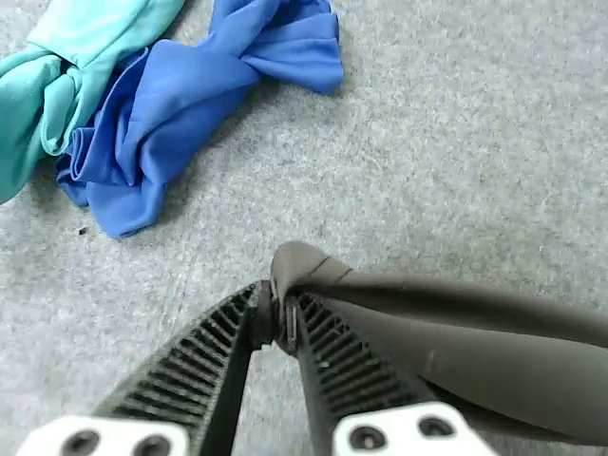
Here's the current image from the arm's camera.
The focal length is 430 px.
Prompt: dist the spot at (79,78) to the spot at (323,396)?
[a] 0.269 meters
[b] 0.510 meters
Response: a

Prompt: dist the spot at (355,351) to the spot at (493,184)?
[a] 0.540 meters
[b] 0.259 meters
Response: b

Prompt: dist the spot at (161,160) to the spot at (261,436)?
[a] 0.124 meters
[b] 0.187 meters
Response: b

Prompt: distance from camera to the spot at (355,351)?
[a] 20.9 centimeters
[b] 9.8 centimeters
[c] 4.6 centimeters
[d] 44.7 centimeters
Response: b

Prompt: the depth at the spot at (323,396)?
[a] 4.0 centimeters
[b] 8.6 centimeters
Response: b

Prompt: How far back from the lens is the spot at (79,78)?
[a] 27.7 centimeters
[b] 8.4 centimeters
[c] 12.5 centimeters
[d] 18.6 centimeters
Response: a

